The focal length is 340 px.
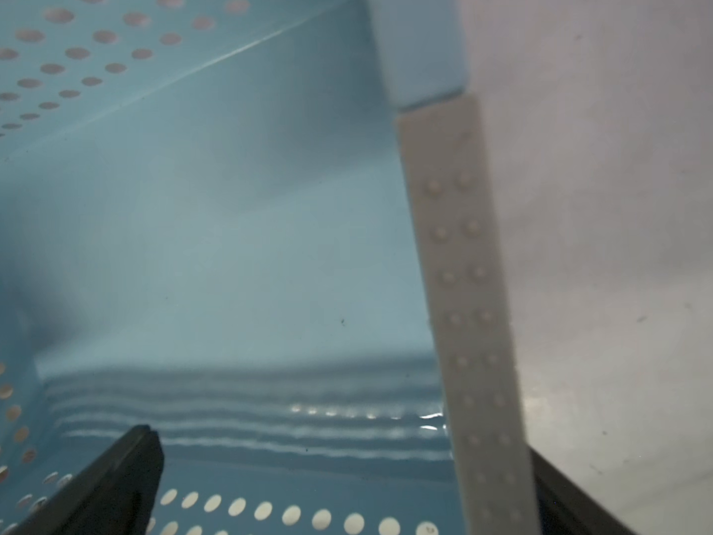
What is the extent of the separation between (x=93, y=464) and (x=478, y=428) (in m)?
0.084

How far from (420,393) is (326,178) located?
3.78 inches

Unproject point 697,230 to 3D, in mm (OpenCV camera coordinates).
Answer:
(104, -11, 119)

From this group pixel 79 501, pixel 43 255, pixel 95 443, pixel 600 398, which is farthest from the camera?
pixel 95 443

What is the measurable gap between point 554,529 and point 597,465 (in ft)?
0.306

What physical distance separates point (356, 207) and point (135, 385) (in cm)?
17.0

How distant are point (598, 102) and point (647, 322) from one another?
7.1 cm

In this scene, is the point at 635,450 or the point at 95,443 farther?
the point at 95,443

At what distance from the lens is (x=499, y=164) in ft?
0.413

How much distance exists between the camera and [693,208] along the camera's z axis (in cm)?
11.8

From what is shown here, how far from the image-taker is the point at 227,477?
0.571 feet

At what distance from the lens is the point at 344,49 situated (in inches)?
4.85

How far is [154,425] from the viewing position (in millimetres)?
195

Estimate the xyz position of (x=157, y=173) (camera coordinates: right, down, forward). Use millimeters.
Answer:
(-98, -43, 150)

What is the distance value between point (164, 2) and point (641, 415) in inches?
8.25

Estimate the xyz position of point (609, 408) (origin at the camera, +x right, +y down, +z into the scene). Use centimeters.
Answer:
(9.1, 4.8, 13.9)

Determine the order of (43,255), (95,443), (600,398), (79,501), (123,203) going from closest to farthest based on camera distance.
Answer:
(79,501) < (600,398) < (123,203) < (43,255) < (95,443)

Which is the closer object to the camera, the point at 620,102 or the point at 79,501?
the point at 79,501

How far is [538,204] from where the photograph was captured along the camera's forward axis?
127 millimetres

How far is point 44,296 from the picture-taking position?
19.1 cm

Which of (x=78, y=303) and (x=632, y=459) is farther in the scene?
(x=78, y=303)

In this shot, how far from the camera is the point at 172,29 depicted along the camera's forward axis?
108 mm

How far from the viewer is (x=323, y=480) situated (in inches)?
6.47
